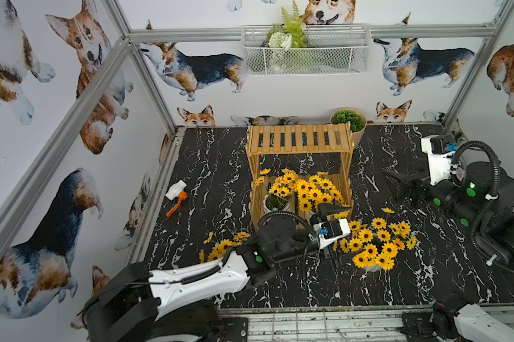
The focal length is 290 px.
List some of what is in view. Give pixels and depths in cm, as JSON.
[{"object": "white orange spray bottle", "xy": [177, 191], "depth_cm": 100.6}, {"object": "beige pot green plant", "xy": [357, 120], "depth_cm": 111.0}, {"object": "white wire basket", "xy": [346, 52], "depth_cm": 87.0}, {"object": "green fern plant", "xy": [289, 34], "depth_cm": 83.3}]
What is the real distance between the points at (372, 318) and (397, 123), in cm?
80.0
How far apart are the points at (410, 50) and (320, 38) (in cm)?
33.8
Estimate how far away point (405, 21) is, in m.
0.95
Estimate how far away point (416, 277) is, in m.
0.85
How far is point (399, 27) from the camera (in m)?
0.96
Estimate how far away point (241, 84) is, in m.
1.12
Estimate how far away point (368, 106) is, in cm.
122.3
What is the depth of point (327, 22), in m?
0.94
